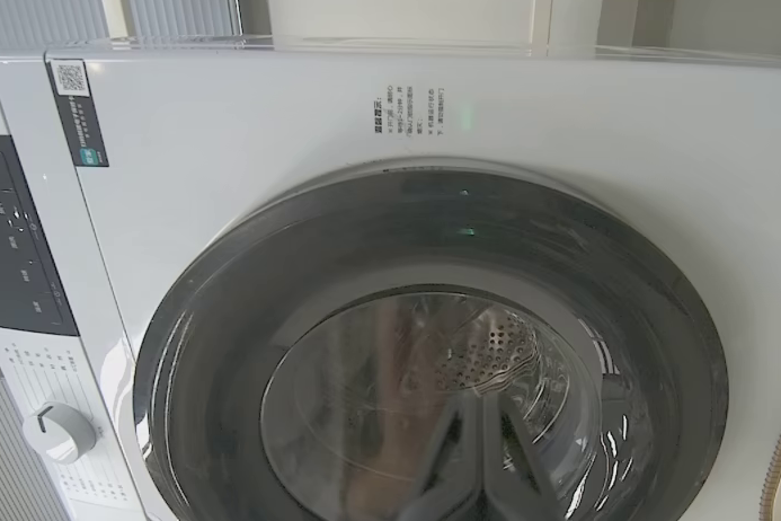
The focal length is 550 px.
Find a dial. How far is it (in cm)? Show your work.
Location: (59, 434)
Opposite edges: (37, 409), (83, 455)
Apparent span = sqrt((83 - 37)^2 + (455 - 409)^2) = 65 px
Physical span ≈ 5.3 cm
Distance from the camera = focal length * physical span / apparent span = 550 * 5.3 / 65 = 44.8 cm
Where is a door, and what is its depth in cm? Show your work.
Location: (194, 408)
Opposite edges: (148, 423), (717, 340)
Apparent span = sqrt((717 - 148)^2 + (423 - 340)^2) = 575 px
Physical span ≈ 41.8 cm
Distance from the camera = focal length * physical span / apparent span = 550 * 41.8 / 575 = 40.0 cm
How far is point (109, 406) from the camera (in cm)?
45.5
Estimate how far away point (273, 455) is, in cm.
48.2
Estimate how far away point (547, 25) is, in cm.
103.8
